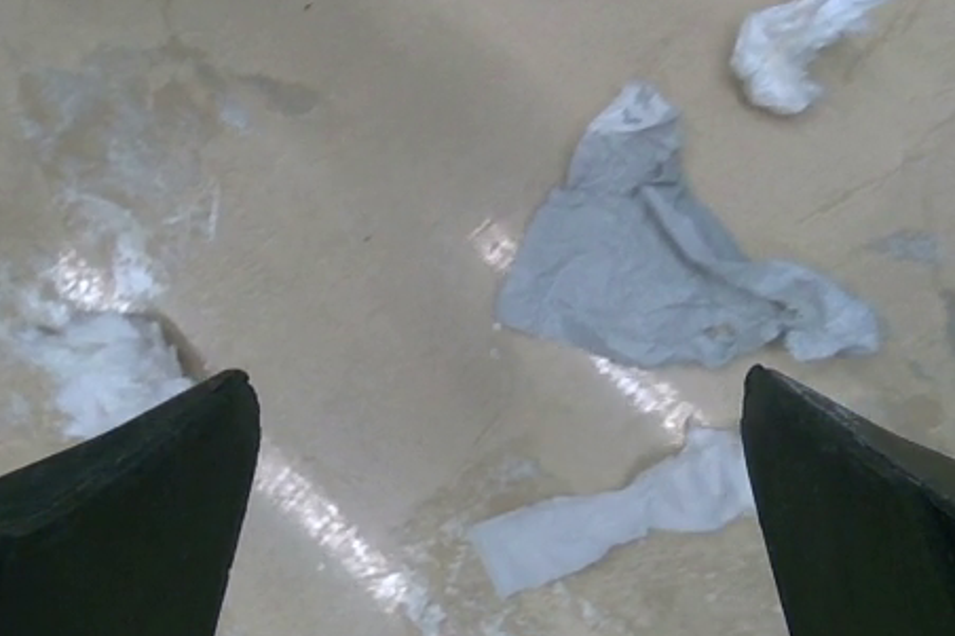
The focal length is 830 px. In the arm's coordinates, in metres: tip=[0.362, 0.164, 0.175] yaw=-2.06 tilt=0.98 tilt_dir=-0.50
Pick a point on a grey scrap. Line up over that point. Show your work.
Grey scrap: pixel (628, 273)
Where the gripper would land: (497, 381)
Gap right in the picture ≈ 0.048 m
Gap up in the picture ≈ 0.039 m
Picture right, in the arm's axes = (cos(yaw), sin(yaw)) = (cos(-2.06), sin(-2.06)) = (-0.470, -0.883)
Picture up, in the arm's axes = (-sin(yaw), cos(yaw)) = (0.883, -0.470)
Move = gap right × picture right + gap up × picture up = 0.048 × (-0.470, -0.883) + 0.039 × (0.883, -0.470) = (0.012, -0.061) m
Target = tip + move = (0.362, 0.164) + (0.012, -0.061) = (0.374, 0.103) m
Length of the move = √(0.012² + (-0.061)²) = 0.062 m
Already lined up (within 0.02 m)? 0.062 ≥ 0.02, so no
